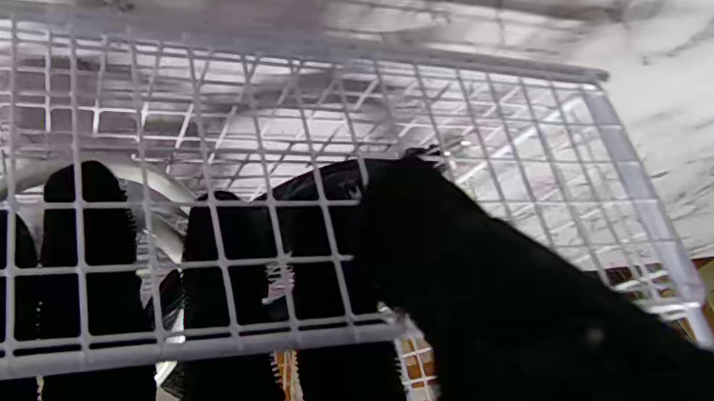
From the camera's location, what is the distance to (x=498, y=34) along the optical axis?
0.199m

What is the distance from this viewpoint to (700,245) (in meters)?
0.698

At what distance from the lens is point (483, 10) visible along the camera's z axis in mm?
184

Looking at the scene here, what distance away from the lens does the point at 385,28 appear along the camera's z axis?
177 mm

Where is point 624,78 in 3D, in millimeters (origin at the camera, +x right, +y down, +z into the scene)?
(108, -51, 254)

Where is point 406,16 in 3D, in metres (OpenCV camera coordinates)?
(0.014, -0.057, 0.176)

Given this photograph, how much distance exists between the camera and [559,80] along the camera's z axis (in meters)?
0.192

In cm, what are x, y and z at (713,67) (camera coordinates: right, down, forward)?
(14.7, -5.6, 26.5)

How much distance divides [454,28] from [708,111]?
18.9cm

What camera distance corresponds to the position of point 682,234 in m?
0.613

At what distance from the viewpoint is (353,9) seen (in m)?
0.165

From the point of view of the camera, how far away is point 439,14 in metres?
0.179

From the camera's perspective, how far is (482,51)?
0.205 meters

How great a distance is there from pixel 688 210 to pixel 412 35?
16.88 inches
